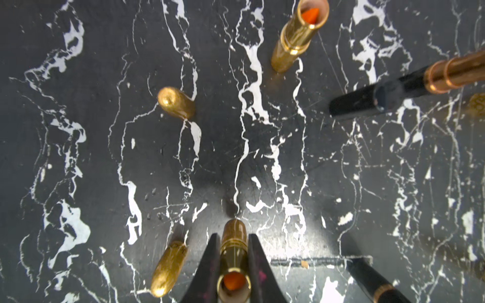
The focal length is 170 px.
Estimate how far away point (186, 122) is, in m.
0.145
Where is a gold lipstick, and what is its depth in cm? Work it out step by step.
Pixel: (298, 30)
Opposite edges: (285, 25), (310, 41)
Size in pixels = sqrt((310 - 285)^2 + (41 - 25)^2) = 30 px
True size: about 1.8 cm
Distance from the camera = focal length * true size / size in pixels = 170 * 1.8 / 30 = 10.2 cm
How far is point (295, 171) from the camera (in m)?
0.148
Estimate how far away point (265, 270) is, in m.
0.069
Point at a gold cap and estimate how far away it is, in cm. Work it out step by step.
Pixel: (170, 263)
Opposite edges: (157, 264), (179, 274)
Size in pixels = sqrt((179 - 157)^2 + (274 - 264)^2) = 24 px
True size: about 1.8 cm
Distance from the camera = focal length * true size / size in pixels = 170 * 1.8 / 24 = 12.8 cm
